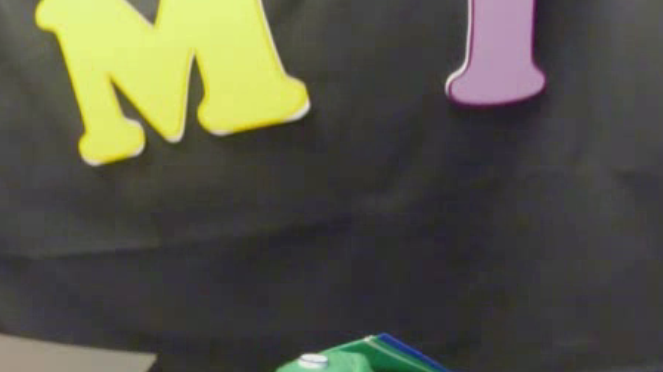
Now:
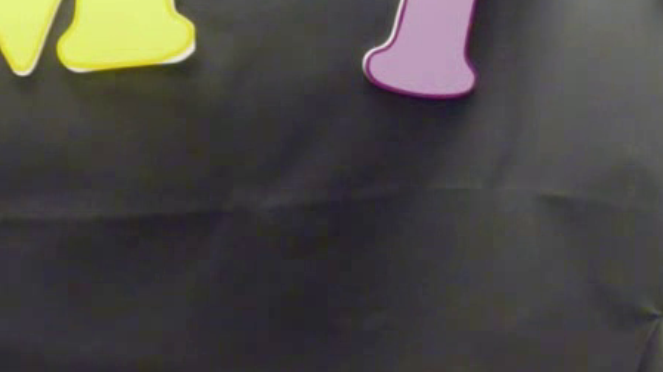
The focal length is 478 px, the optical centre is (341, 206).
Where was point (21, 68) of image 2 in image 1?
[172, 135]
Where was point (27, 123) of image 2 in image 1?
[178, 168]
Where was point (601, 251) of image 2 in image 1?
out of view
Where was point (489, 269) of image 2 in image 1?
[577, 237]
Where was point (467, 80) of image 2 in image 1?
[538, 83]
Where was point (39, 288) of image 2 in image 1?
[216, 290]
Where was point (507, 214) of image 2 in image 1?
[587, 192]
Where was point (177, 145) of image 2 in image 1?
[312, 172]
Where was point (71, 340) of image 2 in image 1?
[247, 325]
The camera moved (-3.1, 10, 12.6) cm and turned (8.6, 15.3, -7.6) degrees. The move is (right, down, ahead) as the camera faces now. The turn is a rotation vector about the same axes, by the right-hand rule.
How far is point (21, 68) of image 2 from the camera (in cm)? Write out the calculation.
Same point in image 1: (172, 135)
Lens distortion: too large to triangulate
Depth by eye ~ 40.9 cm
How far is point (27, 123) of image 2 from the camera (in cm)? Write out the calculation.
Same point in image 1: (178, 168)
Lens distortion: too large to triangulate
Depth by eye ~ 43.4 cm
